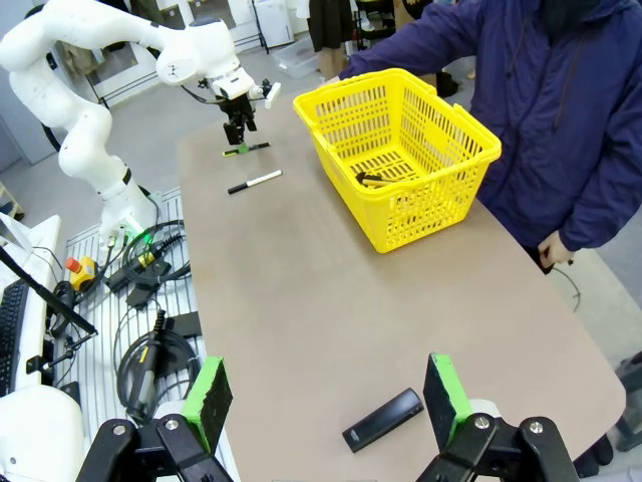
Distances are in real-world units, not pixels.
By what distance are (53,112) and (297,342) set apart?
74.9cm

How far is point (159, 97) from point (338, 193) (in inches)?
143.65

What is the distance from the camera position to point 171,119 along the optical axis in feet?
10.182

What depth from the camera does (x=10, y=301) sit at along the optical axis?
837mm

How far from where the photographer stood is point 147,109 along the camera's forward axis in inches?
134.14

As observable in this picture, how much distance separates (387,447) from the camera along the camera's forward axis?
1.479 feet

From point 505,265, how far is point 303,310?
37.0 centimetres

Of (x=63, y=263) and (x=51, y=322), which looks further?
(x=63, y=263)

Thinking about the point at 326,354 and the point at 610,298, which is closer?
the point at 326,354

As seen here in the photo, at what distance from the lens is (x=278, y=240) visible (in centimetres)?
72.1

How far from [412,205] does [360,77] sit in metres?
0.344

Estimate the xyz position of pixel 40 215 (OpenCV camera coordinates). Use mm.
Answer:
(-2608, -326, 2661)

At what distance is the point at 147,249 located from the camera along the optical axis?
93.6 cm

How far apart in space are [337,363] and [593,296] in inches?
62.87

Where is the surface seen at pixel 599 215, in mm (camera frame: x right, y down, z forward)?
(531, -67, 545)

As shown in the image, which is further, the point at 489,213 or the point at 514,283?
the point at 489,213

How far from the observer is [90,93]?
3.361 m

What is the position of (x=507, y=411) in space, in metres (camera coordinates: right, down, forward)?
(0.273, 0.235, 0.447)

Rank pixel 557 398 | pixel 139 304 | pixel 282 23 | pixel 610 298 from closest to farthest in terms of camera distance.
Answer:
pixel 557 398 < pixel 139 304 < pixel 610 298 < pixel 282 23

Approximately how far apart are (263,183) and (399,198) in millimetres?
413

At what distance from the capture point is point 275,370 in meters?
0.553

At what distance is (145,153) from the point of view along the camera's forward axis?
2.821 m

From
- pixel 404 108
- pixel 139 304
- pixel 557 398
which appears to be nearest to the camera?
pixel 557 398
